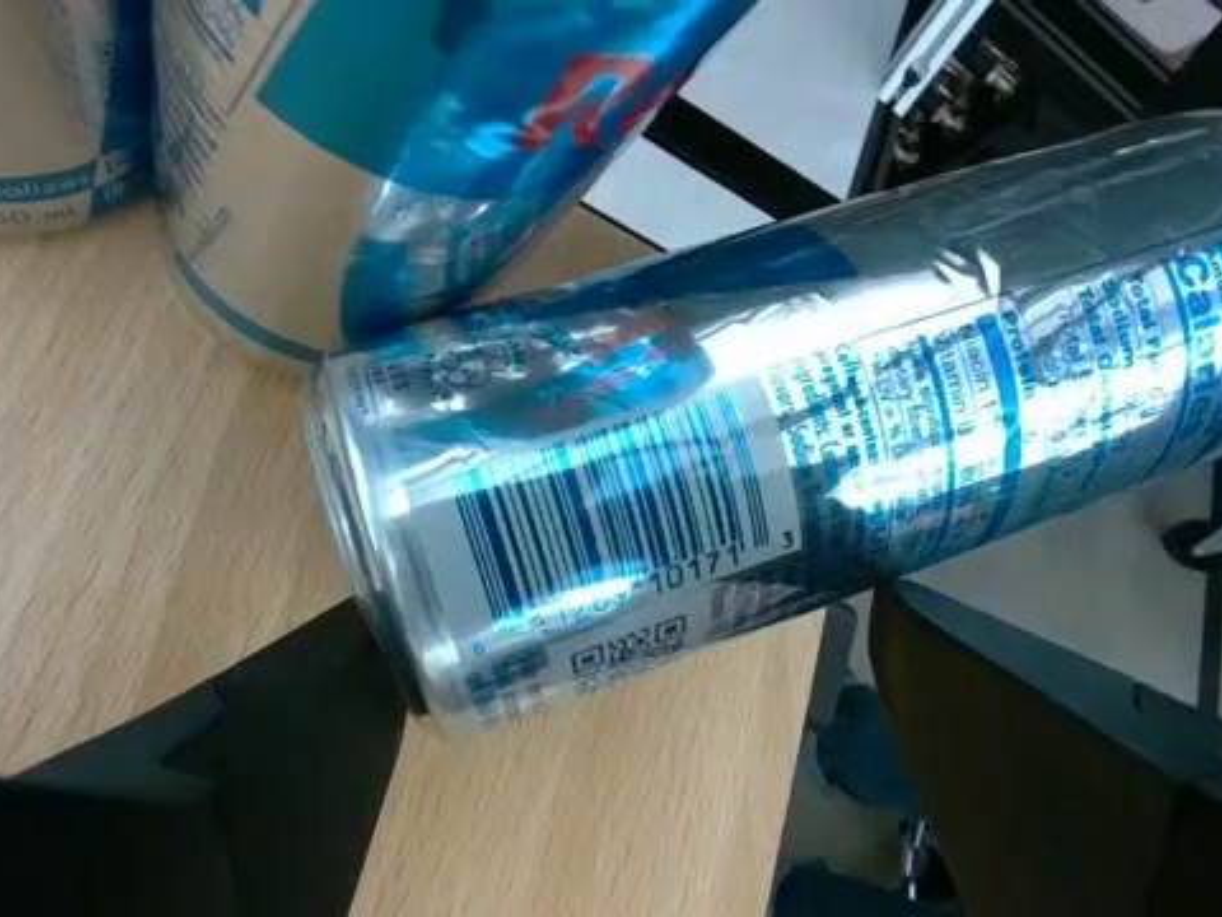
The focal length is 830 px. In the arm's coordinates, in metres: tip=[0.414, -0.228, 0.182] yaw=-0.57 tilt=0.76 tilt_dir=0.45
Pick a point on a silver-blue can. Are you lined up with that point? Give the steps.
Silver-blue can: at (808, 436)
Spot straight below the gripper: (635, 610)
Error right in the picture ≈ 0.002 m
Error up in the picture ≈ 0.015 m
Picture right, in the arm's axes = (cos(yaw), sin(yaw)) = (cos(-0.57), sin(-0.57)) = (0.842, -0.540)
Picture up, in the arm's axes = (-sin(yaw), cos(yaw)) = (0.540, 0.842)
Move = error right × picture right + error up × picture up = 0.002 × (0.842, -0.540) + 0.015 × (0.540, 0.842) = (0.010, 0.012) m
Target = tip + move = (0.414, -0.228) + (0.010, 0.012) = (0.424, -0.216) m
Distance to move = √(0.010² + 0.012²) = 0.016 m
Lined up (within 0.02 m)? 0.016 < 0.02, so yes
